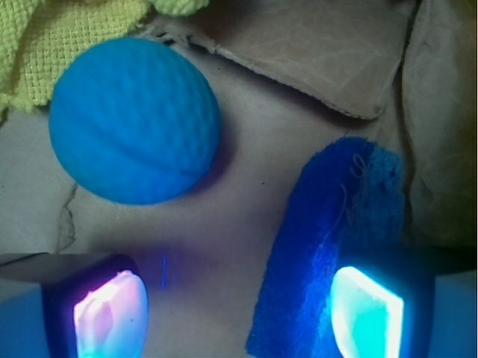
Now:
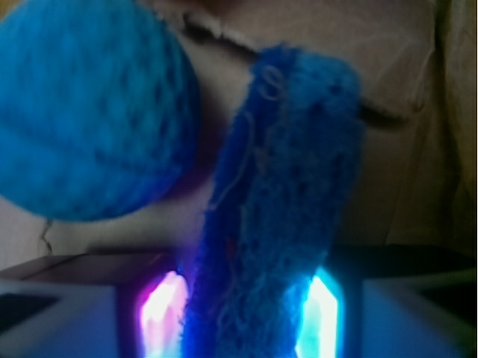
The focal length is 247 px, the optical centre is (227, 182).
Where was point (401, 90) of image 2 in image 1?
[363, 95]
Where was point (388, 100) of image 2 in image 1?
[351, 103]
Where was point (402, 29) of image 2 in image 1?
[368, 44]
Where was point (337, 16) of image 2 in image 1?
[312, 35]
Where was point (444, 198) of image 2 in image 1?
[404, 186]
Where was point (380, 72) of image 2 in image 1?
[345, 81]
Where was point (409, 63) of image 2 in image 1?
[372, 73]
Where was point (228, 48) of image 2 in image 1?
[223, 60]
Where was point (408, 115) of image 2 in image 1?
[369, 116]
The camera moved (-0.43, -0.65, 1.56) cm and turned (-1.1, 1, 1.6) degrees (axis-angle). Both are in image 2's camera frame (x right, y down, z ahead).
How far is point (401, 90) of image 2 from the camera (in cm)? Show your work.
Match in image 1: (363, 95)
Lens distortion: too large to triangulate
Depth ≈ 6.2 cm
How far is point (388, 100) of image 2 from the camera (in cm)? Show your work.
Match in image 1: (351, 103)
Lens distortion: too large to triangulate
Depth ≈ 6.1 cm
